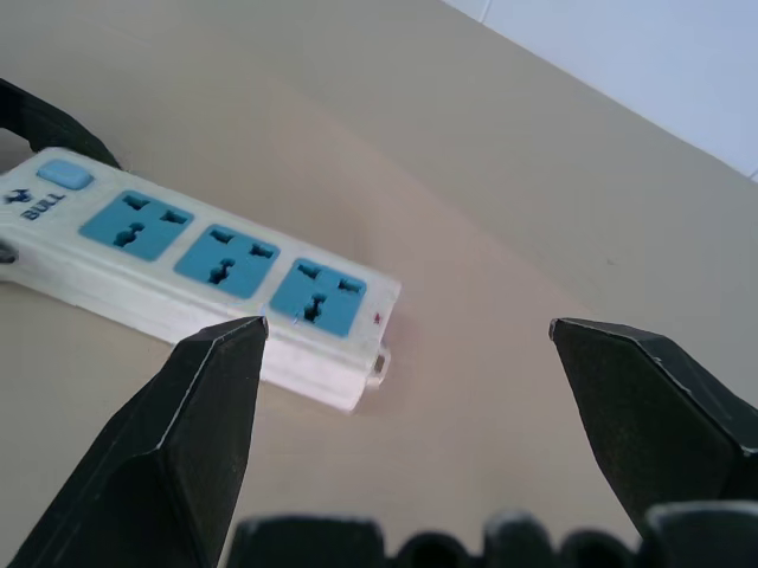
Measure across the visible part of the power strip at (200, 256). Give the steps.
Actual size ≈ 6.5 cm
Opposite edges: (167, 341), (218, 210)
Apparent size = √((218 − 167)² + (341 − 210)²) = 141 px
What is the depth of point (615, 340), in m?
0.08
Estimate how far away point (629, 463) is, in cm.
7.4
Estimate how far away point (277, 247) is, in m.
0.22
